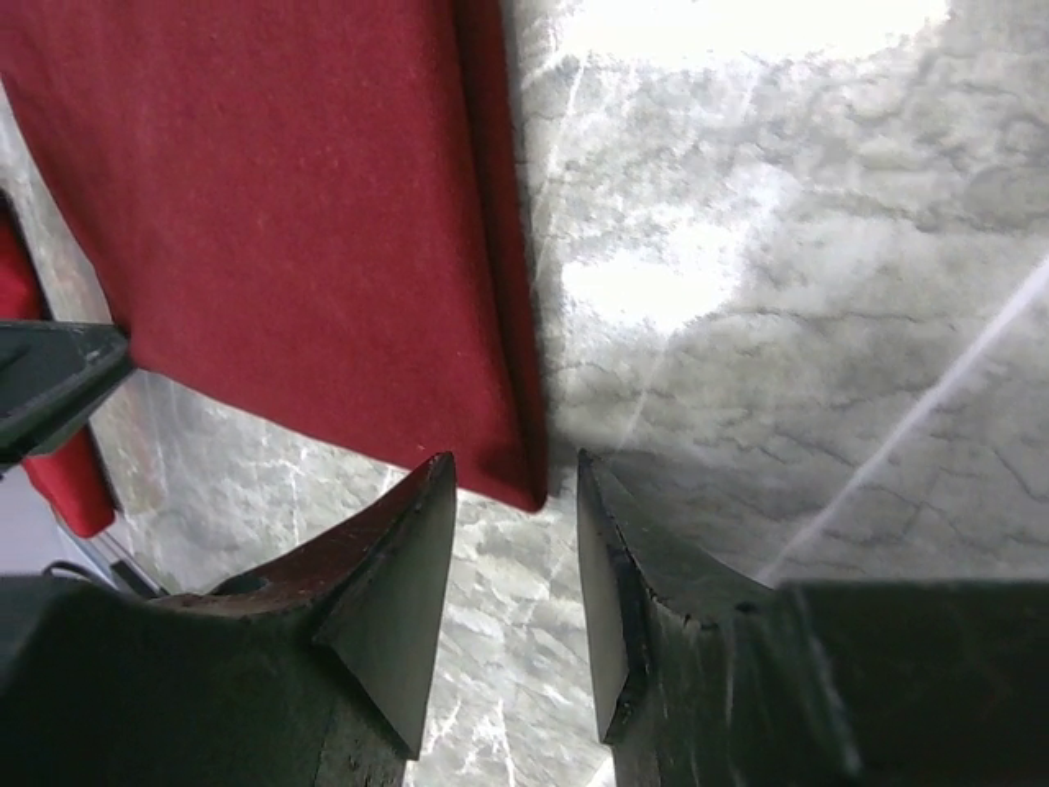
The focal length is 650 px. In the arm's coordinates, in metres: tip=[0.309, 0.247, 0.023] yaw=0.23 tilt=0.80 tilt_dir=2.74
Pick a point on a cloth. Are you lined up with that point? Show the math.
Cloth: pixel (281, 213)
Where the gripper would land if lowered vertically: (535, 457)
Gap right in the image ≈ -0.087 m
Gap up in the image ≈ 0.049 m
Image right, in the arm's axes = (cos(yaw), sin(yaw)) = (cos(0.23), sin(0.23)) = (0.974, 0.228)
Image up, in the arm's axes = (-sin(yaw), cos(yaw)) = (-0.228, 0.974)
Move = gap right × image right + gap up × image up = -0.087 × (0.974, 0.228) + 0.049 × (-0.228, 0.974) = (-0.096, 0.028) m
Target = tip + move = (0.309, 0.247) + (-0.096, 0.028) = (0.213, 0.275) m
Length of the move = √((-0.096)² + 0.028²) = 0.100 m
Lined up (within 0.02 m)? 0.100 ≥ 0.02, so no
